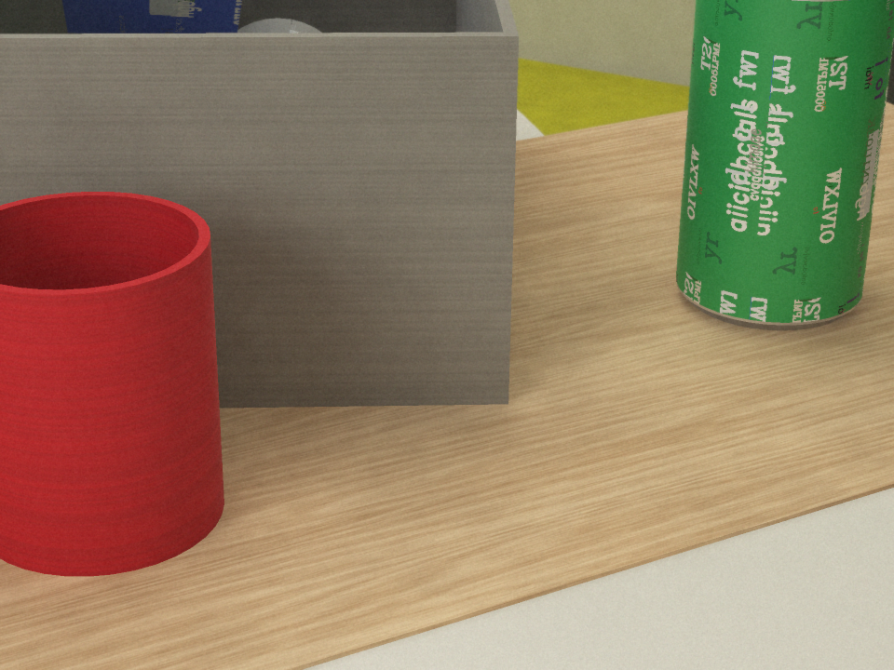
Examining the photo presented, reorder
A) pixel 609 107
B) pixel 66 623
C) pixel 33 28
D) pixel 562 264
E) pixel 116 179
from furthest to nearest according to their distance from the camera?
pixel 609 107, pixel 33 28, pixel 562 264, pixel 116 179, pixel 66 623

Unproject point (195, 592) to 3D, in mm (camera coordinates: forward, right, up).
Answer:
(471, -66, -68)

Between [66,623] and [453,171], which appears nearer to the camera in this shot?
[66,623]

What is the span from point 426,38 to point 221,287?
9.9 cm

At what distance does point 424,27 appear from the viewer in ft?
2.541

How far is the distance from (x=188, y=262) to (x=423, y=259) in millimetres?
103

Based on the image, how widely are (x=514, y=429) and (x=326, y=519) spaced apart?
0.077 m

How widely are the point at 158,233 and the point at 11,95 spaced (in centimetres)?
6.2

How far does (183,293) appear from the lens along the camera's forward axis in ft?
1.507

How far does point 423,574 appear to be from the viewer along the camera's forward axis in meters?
0.479

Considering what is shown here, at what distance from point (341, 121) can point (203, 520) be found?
123mm

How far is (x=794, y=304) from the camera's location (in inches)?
23.95

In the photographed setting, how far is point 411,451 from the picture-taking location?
0.539 meters

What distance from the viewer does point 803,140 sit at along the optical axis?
1.910 feet

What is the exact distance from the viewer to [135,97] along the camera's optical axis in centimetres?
51.7

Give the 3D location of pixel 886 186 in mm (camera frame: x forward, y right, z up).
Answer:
(742, 182, 62)

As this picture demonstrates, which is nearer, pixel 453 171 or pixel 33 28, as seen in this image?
pixel 453 171

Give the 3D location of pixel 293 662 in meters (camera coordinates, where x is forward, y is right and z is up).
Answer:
(0.444, -0.038, -0.081)

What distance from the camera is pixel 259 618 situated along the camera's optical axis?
460mm

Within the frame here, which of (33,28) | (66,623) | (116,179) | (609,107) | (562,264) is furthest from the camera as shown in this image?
(609,107)

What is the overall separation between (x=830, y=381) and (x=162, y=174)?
0.738 ft

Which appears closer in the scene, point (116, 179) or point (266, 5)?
point (116, 179)

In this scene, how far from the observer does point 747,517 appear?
50.7 centimetres
